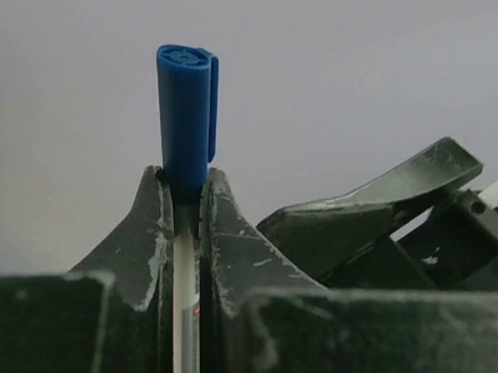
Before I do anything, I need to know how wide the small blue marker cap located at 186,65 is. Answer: I'd put it at 13 mm.
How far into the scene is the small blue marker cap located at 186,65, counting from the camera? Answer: That's 115 mm.
